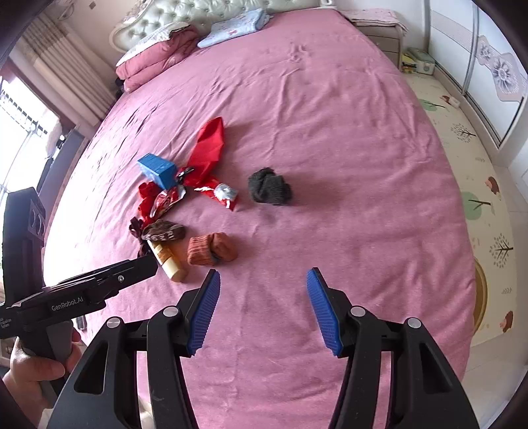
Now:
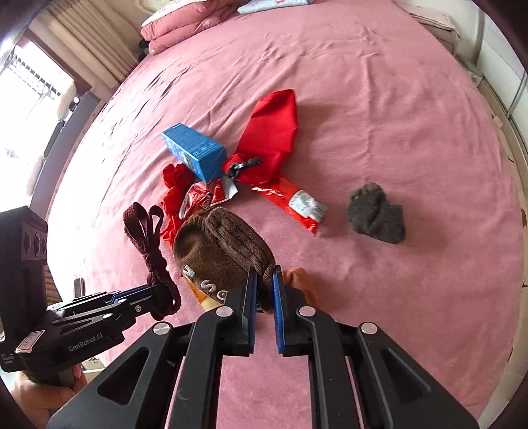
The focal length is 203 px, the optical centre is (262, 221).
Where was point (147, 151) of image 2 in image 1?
[128, 177]
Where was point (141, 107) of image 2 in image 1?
[121, 142]
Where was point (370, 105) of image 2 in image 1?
[279, 114]
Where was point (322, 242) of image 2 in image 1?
[237, 214]
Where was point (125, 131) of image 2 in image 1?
[110, 163]
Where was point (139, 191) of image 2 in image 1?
[123, 207]
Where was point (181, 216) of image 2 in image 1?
[152, 216]
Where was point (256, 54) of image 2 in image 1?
[206, 89]
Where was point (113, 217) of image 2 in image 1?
[104, 230]
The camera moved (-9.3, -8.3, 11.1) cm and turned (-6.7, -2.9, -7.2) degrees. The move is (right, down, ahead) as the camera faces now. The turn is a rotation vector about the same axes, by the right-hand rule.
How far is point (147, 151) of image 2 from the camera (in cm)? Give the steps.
Match in image 1: (128, 177)
Lens distortion: too large to triangulate
Depth by eye ≈ 43.2 cm
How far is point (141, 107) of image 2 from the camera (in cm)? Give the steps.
Match in image 1: (121, 142)
Lens distortion: too large to triangulate
Depth by eye ≈ 58.2 cm
